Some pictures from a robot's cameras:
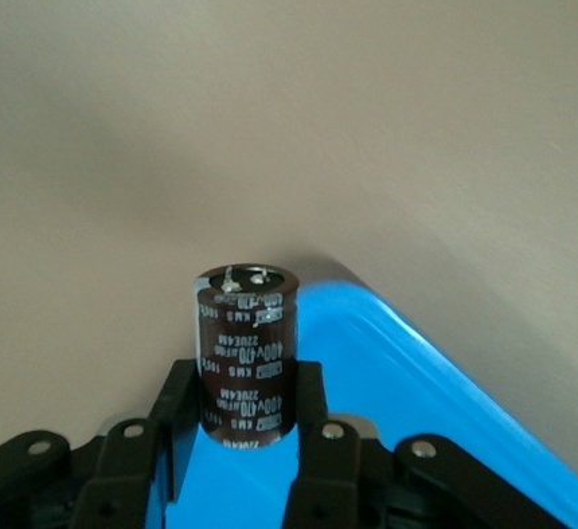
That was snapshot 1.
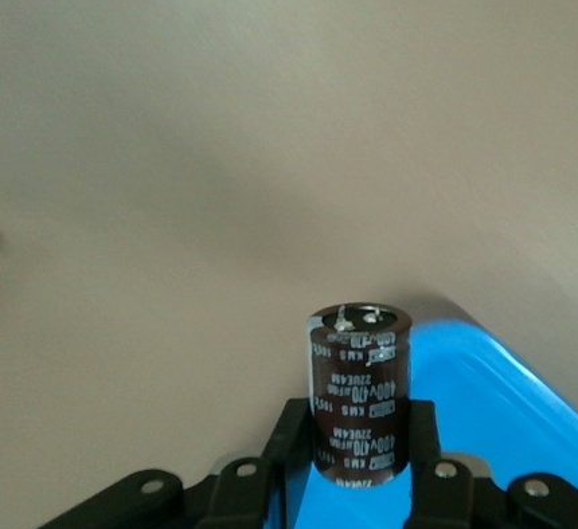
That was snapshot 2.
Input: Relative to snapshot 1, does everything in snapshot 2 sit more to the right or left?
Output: right
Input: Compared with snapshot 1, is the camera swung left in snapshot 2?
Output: yes
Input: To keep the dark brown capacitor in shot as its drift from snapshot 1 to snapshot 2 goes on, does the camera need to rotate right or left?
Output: right
